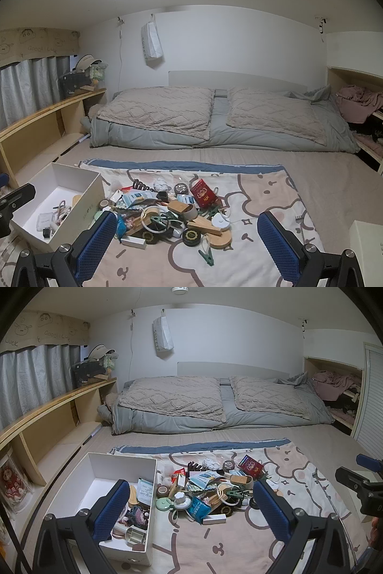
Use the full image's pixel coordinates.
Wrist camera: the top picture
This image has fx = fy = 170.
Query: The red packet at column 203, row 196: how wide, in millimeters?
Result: 58 mm
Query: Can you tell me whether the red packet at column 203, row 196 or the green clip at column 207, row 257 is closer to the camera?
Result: the green clip
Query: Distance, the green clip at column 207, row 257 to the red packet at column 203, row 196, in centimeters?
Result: 18.9 cm
